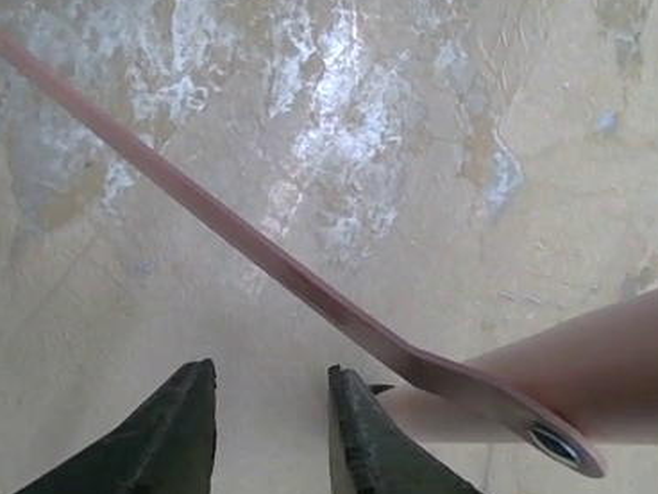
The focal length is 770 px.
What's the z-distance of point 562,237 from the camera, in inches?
10.2 inches.
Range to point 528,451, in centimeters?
26.2 centimeters.
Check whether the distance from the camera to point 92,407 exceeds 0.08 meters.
Yes.
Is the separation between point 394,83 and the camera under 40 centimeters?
Yes.
